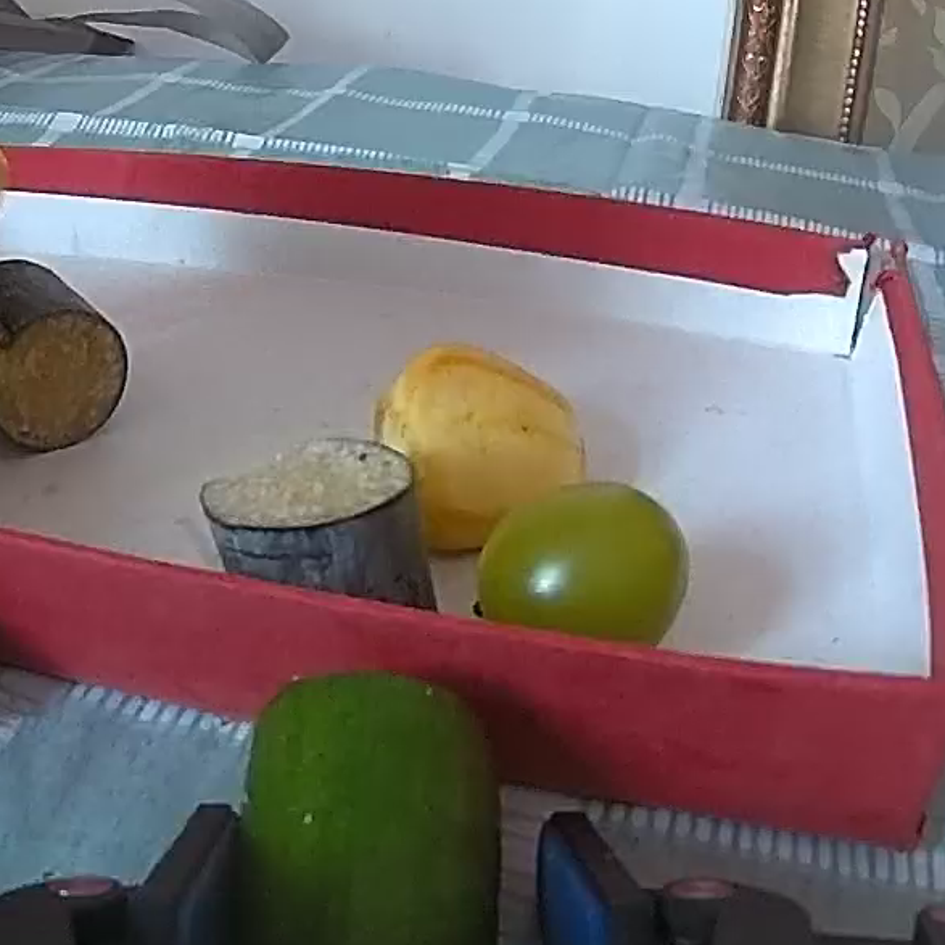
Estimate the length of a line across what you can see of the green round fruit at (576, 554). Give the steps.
Actual size ≈ 3.3 cm
Endpoints: (487, 541), (688, 572)
Size in the image = √((688 − 487)² + (572 − 541)²) = 203 px
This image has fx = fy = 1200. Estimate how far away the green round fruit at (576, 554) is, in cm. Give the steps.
Distance from the camera = focal length × actual size / size in the image = 1200 × 3.3 / 203 = 19.5 cm
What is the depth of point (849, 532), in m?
0.248
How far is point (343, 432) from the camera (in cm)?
27.3
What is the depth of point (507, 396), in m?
0.241
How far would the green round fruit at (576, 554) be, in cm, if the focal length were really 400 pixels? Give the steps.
Distance from the camera = focal length × actual size / size in the image = 400 × 3.3 / 203 = 6.5 cm
